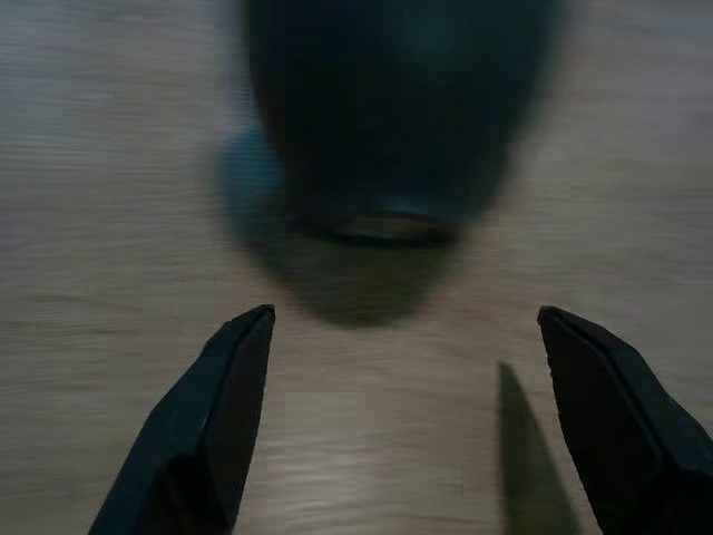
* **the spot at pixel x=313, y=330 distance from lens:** 118 millimetres.
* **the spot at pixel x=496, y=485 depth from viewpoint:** 104 millimetres.
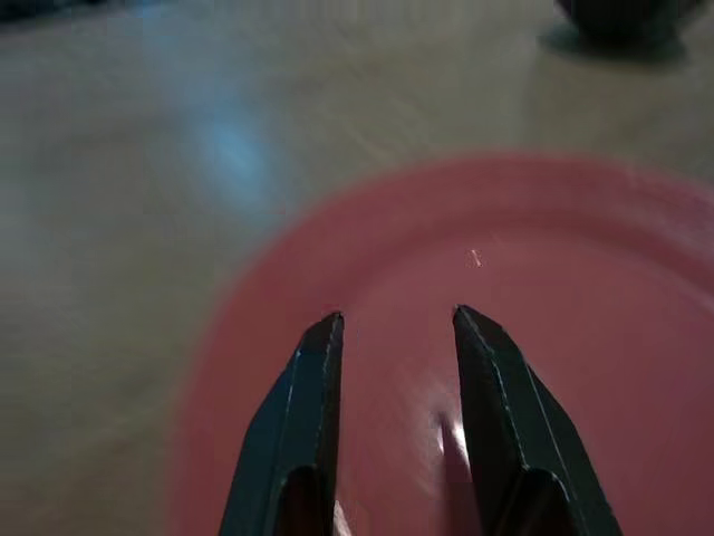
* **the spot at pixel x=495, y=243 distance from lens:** 166 millimetres.
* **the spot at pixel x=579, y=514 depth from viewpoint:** 60 millimetres.
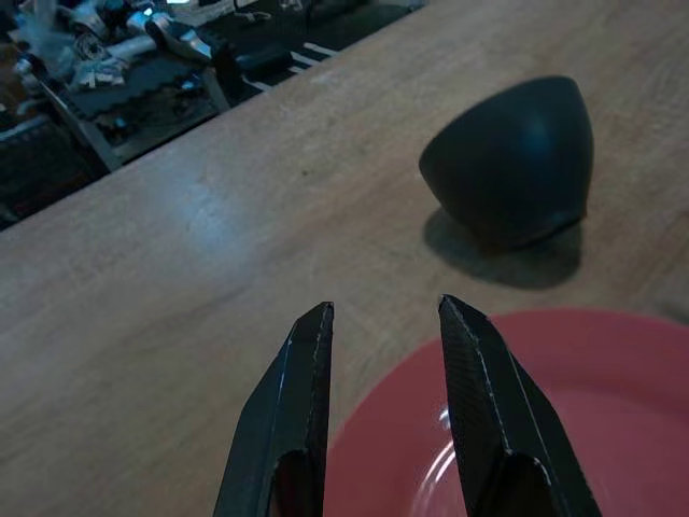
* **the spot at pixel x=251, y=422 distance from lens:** 71 millimetres.
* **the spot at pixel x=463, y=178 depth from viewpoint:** 231 millimetres.
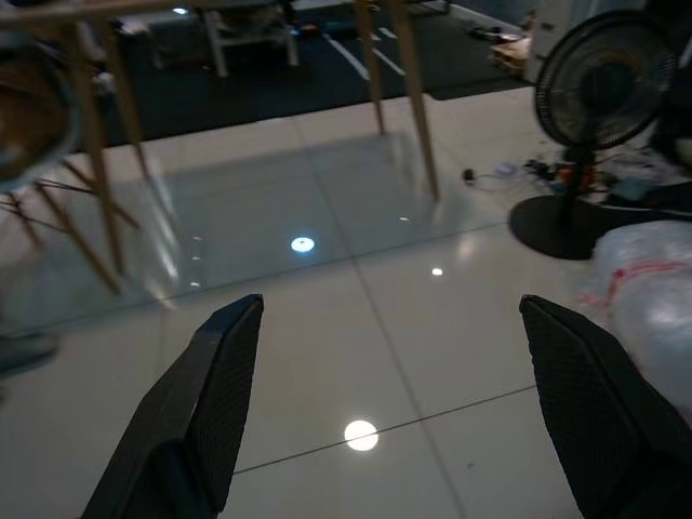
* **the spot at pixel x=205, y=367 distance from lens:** 78 millimetres.
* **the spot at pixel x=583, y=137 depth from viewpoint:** 1162 millimetres.
